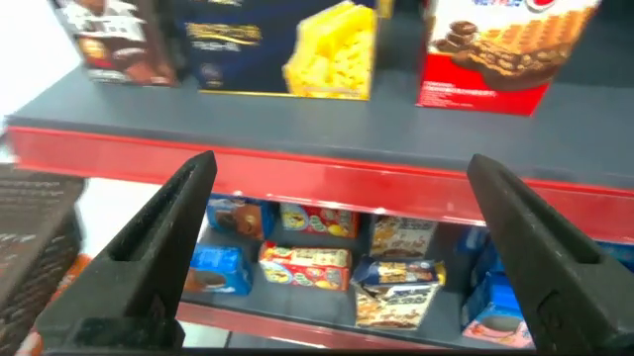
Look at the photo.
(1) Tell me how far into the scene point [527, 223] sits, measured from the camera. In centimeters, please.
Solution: 8.9
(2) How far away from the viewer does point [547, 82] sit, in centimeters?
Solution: 20.7
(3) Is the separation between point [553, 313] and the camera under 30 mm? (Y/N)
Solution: N.
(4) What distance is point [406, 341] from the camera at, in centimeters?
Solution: 45.3
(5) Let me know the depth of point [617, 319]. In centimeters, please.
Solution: 6.3
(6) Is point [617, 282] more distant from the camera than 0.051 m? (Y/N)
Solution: Y.
